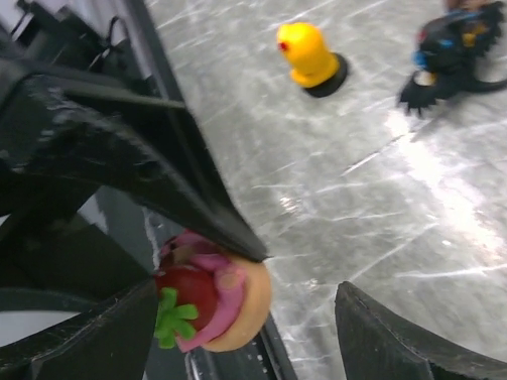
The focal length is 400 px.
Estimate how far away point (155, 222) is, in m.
0.417
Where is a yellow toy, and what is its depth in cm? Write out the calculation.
Position in the image: (321, 70)
Edge pixels: (281, 26), (337, 90)
Apparent size = sqrt((337 - 281)^2 + (90 - 26)^2) = 85 px
Actual size ≈ 7.4 cm
Distance = focal length * actual size / apparent size = 400 * 7.4 / 85 = 34.8 cm
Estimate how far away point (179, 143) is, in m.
0.166
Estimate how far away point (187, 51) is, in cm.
47.2
